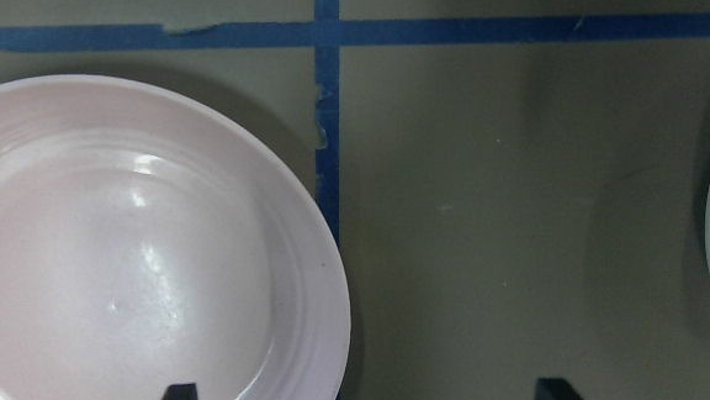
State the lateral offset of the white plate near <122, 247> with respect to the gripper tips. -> 9.7 cm to the left, approximately.
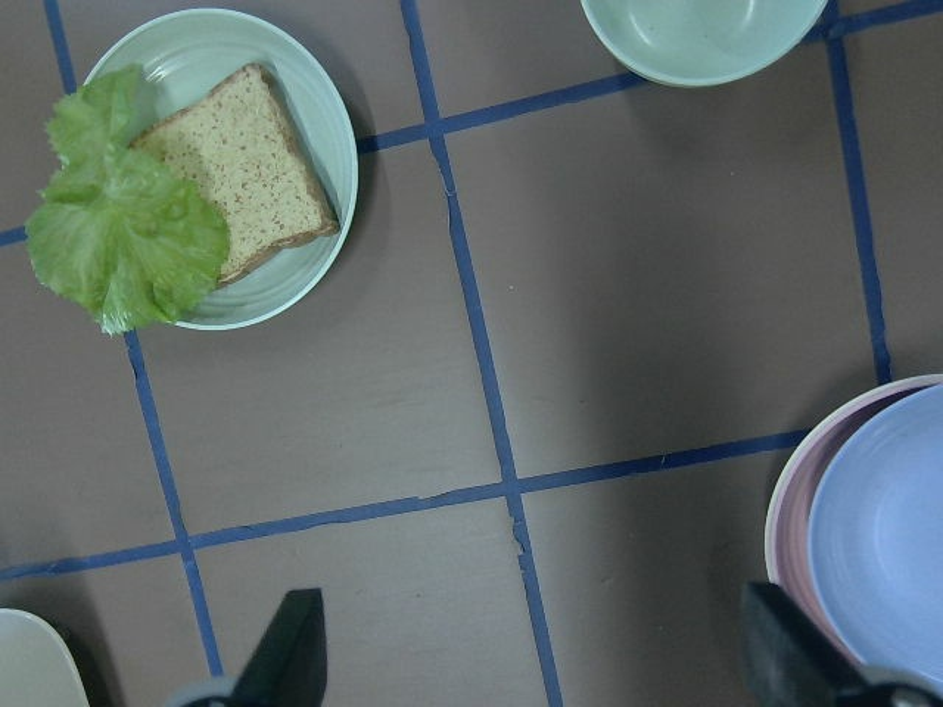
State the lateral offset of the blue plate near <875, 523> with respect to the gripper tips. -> 23.6 cm to the right, approximately.
